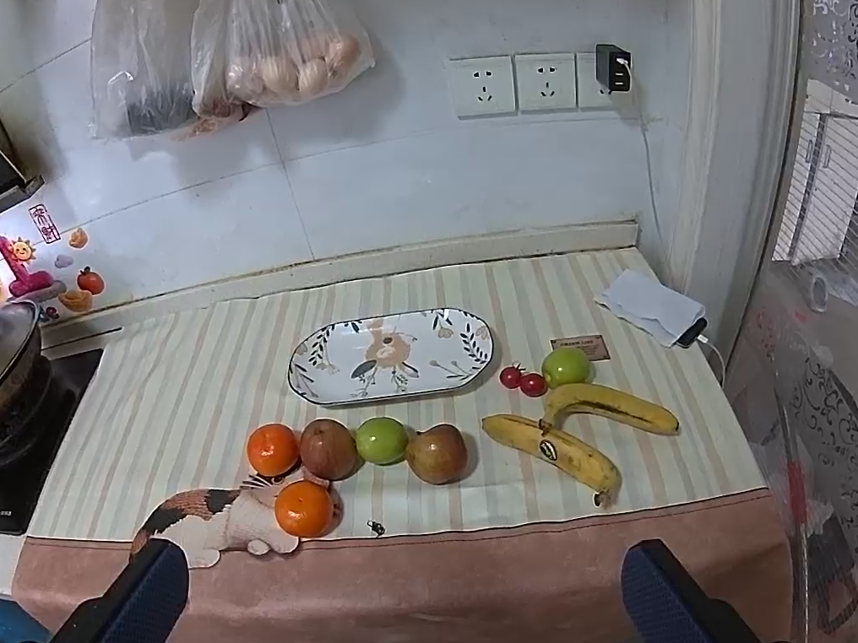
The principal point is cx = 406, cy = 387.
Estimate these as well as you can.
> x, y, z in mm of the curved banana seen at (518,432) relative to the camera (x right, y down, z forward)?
(127, 42, 579)
